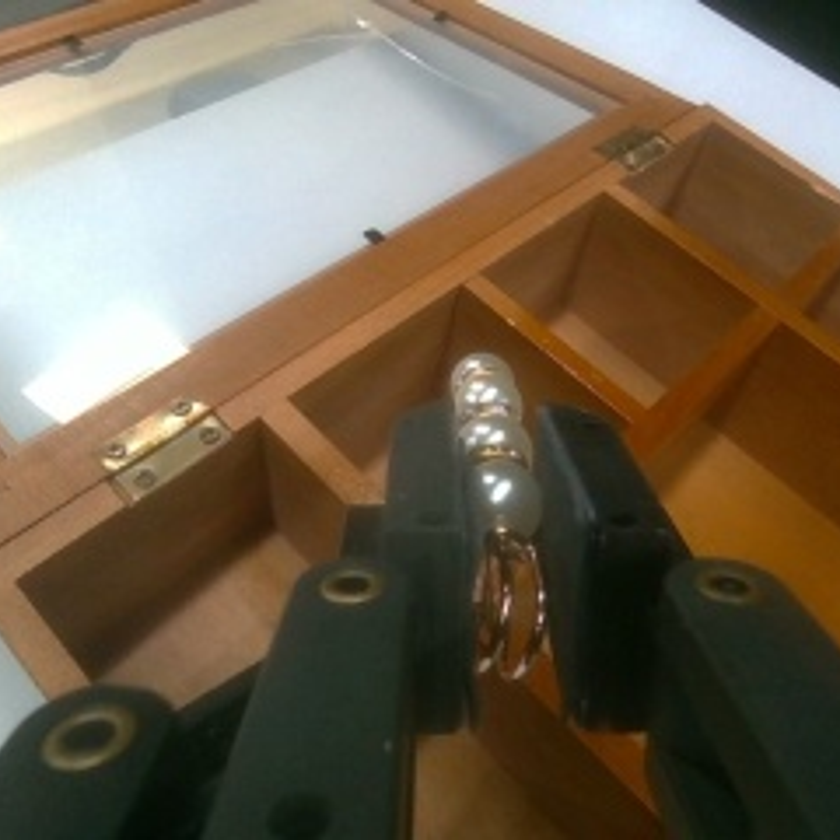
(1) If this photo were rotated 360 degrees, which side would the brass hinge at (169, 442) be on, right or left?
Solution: left
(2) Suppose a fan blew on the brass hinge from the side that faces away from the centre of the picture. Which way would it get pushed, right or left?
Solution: right
